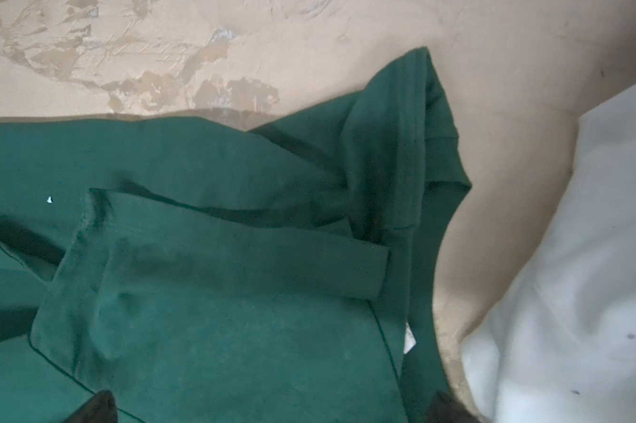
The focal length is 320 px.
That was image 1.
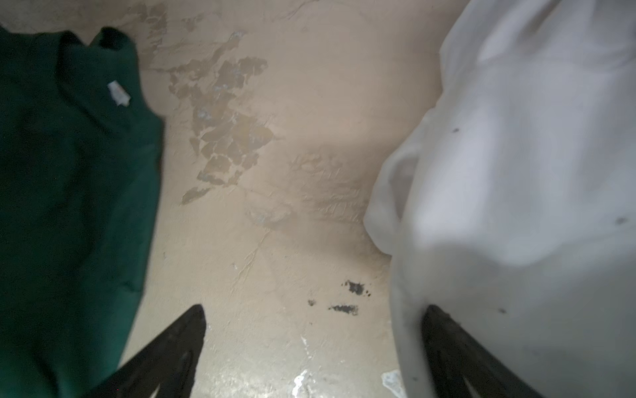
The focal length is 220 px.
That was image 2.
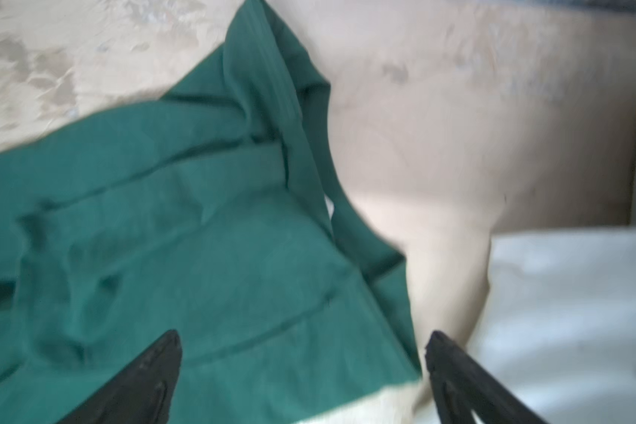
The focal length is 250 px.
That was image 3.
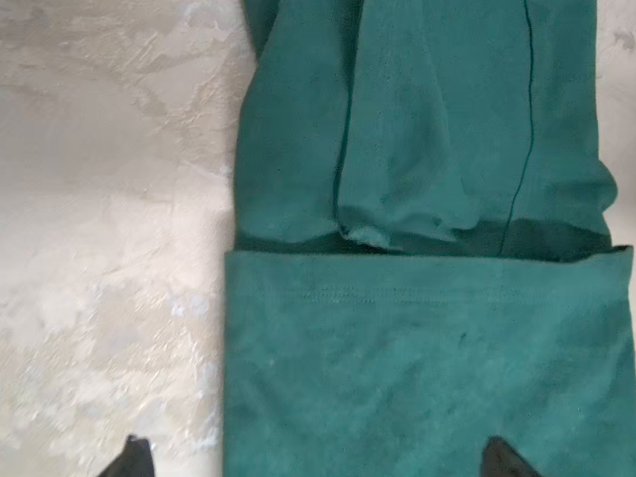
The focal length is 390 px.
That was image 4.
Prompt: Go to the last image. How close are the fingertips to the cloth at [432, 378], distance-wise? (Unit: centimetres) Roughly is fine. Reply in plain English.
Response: The cloth at [432, 378] sits 14 cm from the gripper's fingertips.

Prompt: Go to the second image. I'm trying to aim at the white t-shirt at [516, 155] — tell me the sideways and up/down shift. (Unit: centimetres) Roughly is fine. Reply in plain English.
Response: The horizontal and vertical correction to target the white t-shirt at [516, 155] is 9 cm to the right and 6 cm up.

